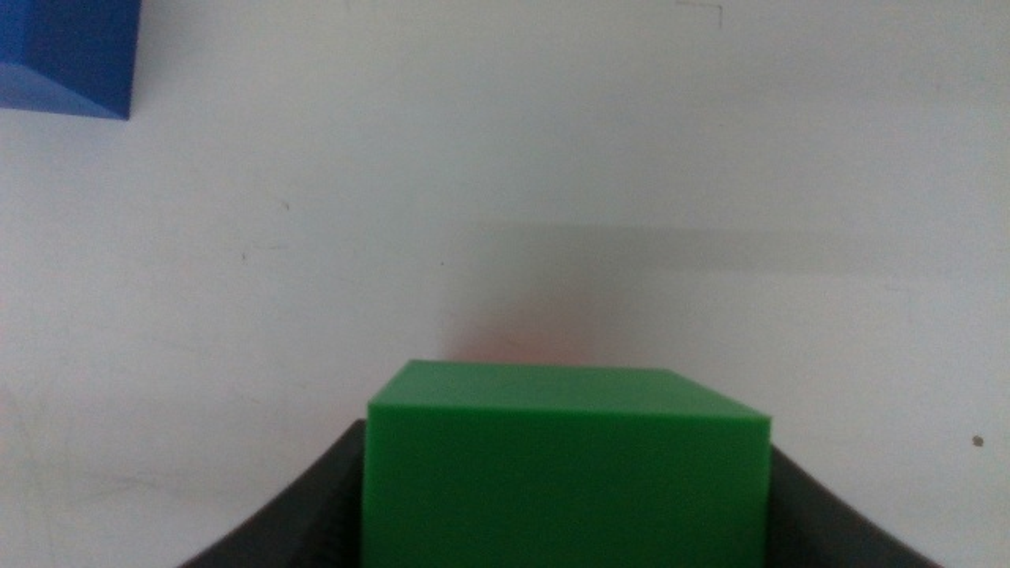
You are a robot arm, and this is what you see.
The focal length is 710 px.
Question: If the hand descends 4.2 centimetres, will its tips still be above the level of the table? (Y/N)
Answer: Y

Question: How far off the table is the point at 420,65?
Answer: The point at 420,65 is 0.0 centimetres above the table.

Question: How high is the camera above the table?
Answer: The camera is 21.5 centimetres above the table.

